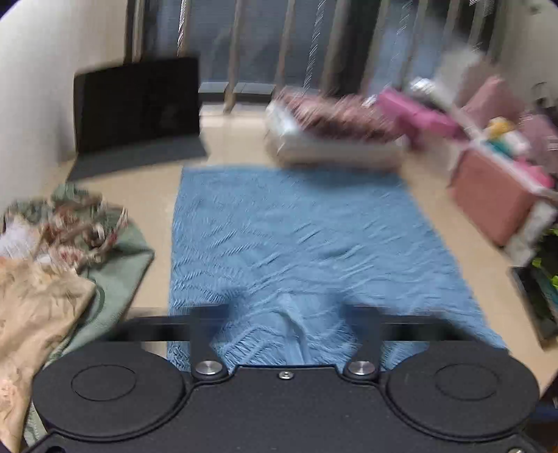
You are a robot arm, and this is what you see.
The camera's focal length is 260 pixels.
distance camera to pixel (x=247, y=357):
19.8 centimetres
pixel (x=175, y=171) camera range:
40.3 centimetres
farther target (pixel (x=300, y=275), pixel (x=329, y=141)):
pixel (x=329, y=141)
